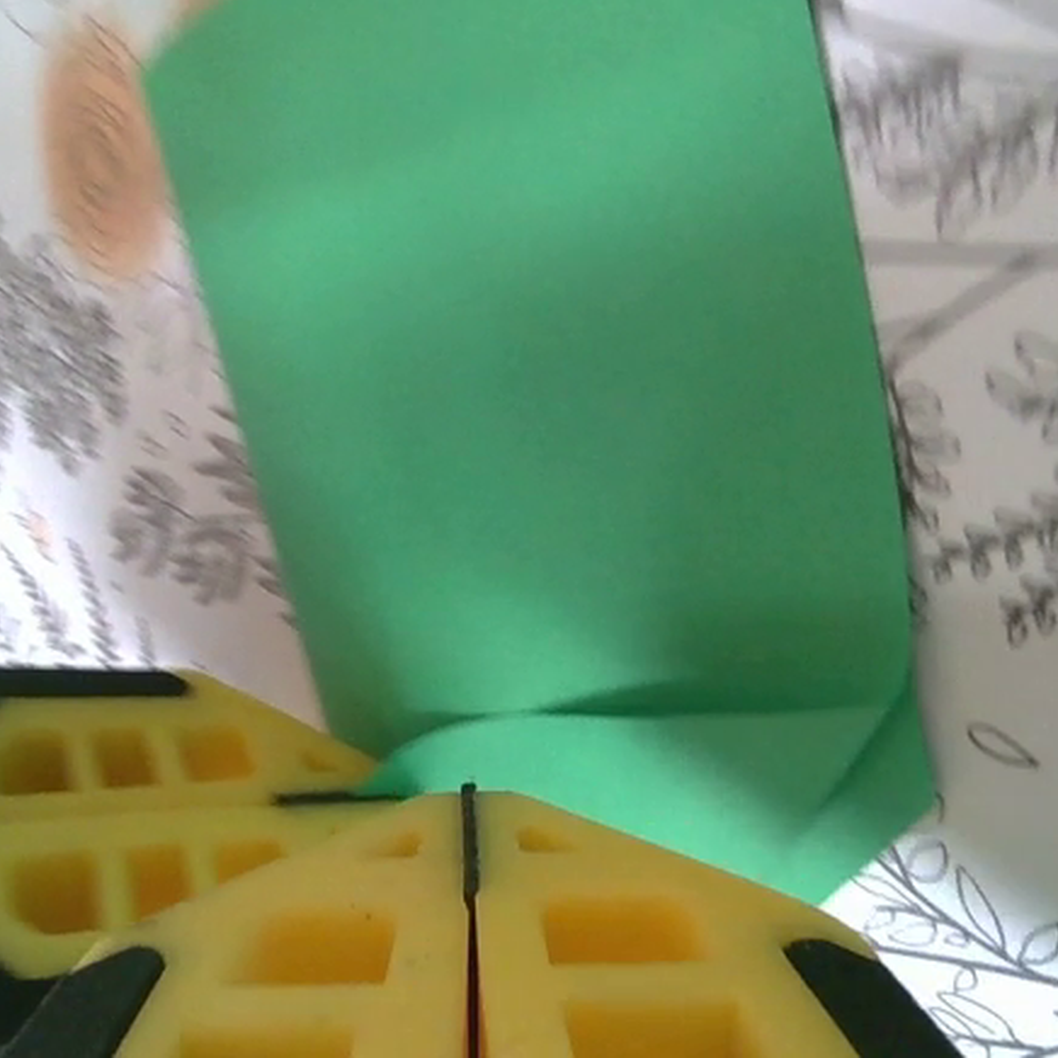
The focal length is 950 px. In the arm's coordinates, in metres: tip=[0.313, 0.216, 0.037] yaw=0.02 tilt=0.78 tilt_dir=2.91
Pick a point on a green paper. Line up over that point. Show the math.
Green paper: pixel (503, 158)
Spot straight below the gripper: (617, 734)
Gap right in the image ≈ -0.017 m
Gap up in the image ≈ 0.064 m
Image right, in the arm's axes = (cos(yaw), sin(yaw)) = (cos(0.02), sin(0.02)) = (1.000, 0.020)
Image up, in the arm's axes = (-sin(yaw), cos(yaw)) = (-0.020, 1.000)
Move = gap right × image right + gap up × image up = -0.017 × (1.000, 0.020) + 0.064 × (-0.020, 1.000) = (-0.018, 0.064) m
Goal = tip + move = (0.313, 0.216) + (-0.018, 0.064) = (0.295, 0.280) m
Distance to move = √((-0.018)² + 0.064²) = 0.066 m
Lined up before the move (within 0.02 m)? 0.066 ≥ 0.02, so no
